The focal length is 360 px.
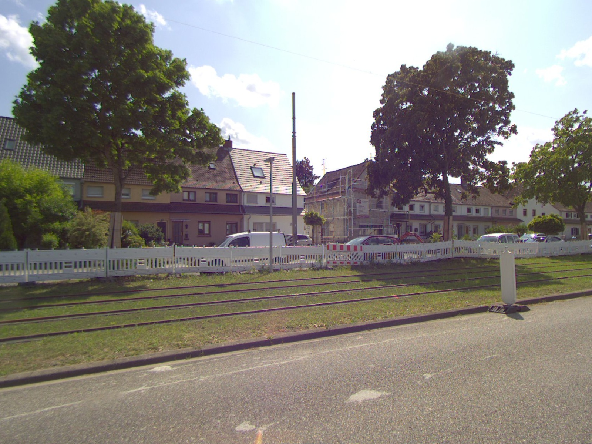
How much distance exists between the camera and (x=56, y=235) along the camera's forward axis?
2065 centimetres

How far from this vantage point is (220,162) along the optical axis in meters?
36.0

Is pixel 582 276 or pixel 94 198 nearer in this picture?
pixel 582 276

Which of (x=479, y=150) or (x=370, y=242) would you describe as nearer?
(x=370, y=242)

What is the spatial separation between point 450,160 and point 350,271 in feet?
42.9

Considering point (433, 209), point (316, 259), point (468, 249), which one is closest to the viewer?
point (316, 259)

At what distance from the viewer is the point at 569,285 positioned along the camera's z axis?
9.88 metres

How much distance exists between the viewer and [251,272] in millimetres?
13901

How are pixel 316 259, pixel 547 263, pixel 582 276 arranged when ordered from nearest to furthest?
pixel 582 276 < pixel 316 259 < pixel 547 263

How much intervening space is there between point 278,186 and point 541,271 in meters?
25.5

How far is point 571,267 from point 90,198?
3095 centimetres

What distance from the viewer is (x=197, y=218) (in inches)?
1276

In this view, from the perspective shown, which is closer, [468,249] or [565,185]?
[468,249]

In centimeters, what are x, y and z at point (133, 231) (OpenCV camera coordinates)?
(-1128, 63, 2577)

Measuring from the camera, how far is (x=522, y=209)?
55.9 m

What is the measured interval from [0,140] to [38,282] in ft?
76.3

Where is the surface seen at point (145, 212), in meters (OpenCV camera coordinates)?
(-12.26, -0.71, 30.26)

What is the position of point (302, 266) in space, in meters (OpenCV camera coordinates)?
(0.29, 1.88, 16.06)

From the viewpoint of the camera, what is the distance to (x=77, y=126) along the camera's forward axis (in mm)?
14124

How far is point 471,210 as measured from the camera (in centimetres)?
4983

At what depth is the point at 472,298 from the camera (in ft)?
26.9

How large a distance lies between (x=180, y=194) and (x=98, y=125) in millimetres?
19759

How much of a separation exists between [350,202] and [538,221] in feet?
76.8
